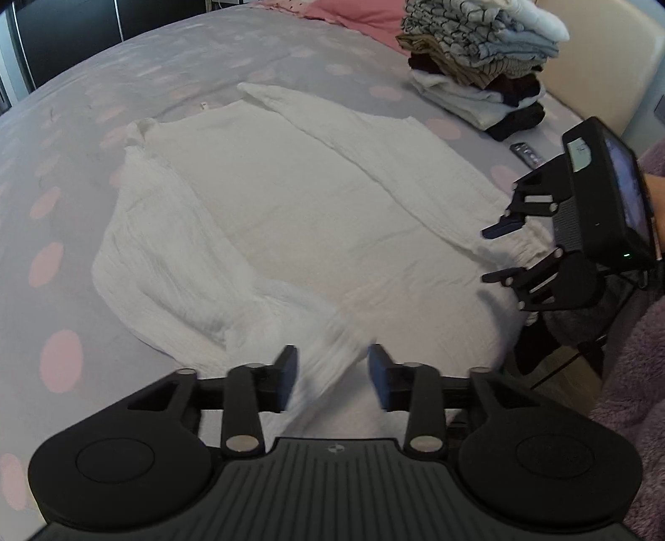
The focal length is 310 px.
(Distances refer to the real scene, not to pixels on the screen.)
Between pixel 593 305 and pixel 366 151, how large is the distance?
0.328 metres

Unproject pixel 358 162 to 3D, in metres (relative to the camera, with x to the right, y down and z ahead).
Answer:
(0.033, -0.138, 0.385)

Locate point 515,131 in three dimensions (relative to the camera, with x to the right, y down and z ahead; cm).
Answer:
(37.0, -28.6, 51.4)

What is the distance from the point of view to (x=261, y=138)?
0.420 m

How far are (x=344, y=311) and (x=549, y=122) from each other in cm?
77.3

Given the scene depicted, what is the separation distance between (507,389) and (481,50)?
0.500 metres

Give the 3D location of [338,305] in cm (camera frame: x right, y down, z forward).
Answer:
(0.5, 3.1, 27.4)

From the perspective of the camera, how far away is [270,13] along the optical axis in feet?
3.167

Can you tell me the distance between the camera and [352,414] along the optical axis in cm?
22.3

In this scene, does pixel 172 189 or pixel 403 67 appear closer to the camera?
pixel 172 189

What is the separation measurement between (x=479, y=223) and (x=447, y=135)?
0.715 feet

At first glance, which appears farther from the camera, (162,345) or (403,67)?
(403,67)

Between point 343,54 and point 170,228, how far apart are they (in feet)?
2.136

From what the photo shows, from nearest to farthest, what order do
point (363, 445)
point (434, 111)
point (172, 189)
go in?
1. point (363, 445)
2. point (172, 189)
3. point (434, 111)

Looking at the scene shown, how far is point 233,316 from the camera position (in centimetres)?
24.7

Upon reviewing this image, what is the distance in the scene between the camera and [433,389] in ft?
0.279

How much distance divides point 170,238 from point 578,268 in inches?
14.73

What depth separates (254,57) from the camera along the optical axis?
62.8cm

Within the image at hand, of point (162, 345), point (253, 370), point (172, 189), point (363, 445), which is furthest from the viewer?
point (172, 189)

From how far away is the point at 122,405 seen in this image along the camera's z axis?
64 millimetres

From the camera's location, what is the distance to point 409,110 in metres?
0.514

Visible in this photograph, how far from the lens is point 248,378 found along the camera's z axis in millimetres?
90

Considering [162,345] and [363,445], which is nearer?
[363,445]
